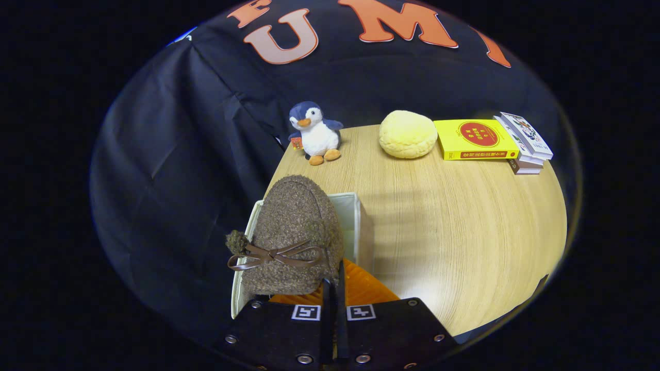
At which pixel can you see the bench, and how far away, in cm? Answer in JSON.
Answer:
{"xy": [454, 232], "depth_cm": 29.2}

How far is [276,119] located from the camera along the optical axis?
2.641 ft

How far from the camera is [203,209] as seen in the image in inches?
23.81

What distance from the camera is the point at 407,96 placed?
0.49 meters

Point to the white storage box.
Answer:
(356, 216)

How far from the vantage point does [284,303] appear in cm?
6.8

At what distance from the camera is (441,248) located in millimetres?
282

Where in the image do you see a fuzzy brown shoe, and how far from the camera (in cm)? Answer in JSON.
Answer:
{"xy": [294, 232], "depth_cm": 13.1}

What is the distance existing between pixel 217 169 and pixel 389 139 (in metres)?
0.80

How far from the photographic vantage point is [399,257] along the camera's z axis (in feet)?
1.00

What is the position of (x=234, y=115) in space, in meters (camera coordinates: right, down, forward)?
(-0.512, -0.452, 0.666)

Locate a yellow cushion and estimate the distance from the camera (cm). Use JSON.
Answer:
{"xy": [407, 134], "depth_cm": 37.8}

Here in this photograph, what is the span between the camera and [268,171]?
3.130 feet

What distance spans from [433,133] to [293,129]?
0.75m

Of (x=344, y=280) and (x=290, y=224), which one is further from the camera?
(x=290, y=224)

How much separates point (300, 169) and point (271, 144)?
1.473 ft

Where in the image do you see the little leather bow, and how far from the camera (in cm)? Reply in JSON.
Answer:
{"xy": [273, 256], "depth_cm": 11.4}

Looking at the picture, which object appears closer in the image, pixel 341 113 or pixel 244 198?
pixel 341 113

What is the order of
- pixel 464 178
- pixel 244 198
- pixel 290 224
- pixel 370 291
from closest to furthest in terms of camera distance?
pixel 370 291 → pixel 290 224 → pixel 464 178 → pixel 244 198

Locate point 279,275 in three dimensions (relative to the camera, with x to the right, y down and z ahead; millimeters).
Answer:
(-38, 66, 100)

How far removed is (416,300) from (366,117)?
72.8 cm

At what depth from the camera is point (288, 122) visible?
84.0cm

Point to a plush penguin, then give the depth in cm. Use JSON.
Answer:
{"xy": [315, 133], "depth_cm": 48.7}
